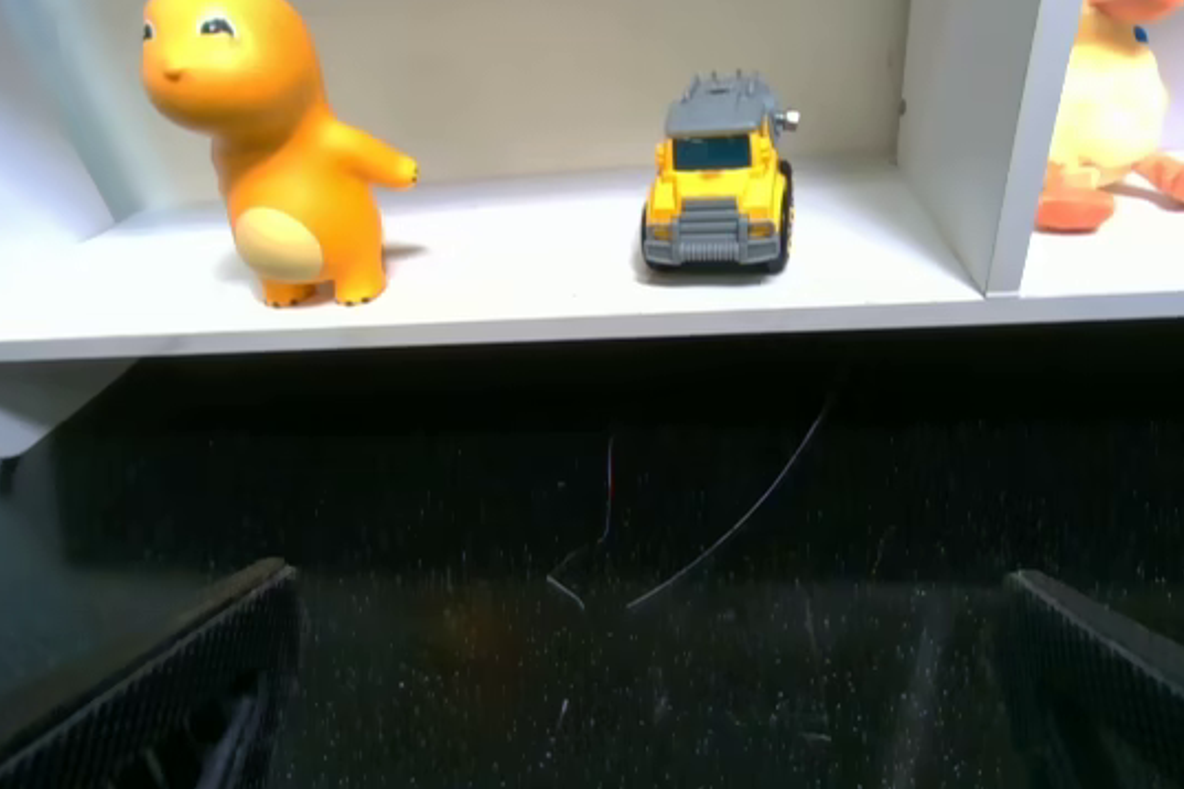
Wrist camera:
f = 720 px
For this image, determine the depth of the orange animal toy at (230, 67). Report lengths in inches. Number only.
10.7
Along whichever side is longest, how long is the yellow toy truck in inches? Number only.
3.2
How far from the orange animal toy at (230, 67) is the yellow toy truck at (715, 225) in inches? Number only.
7.8
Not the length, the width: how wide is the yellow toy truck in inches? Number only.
2.2
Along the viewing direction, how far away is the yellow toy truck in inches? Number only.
11.3
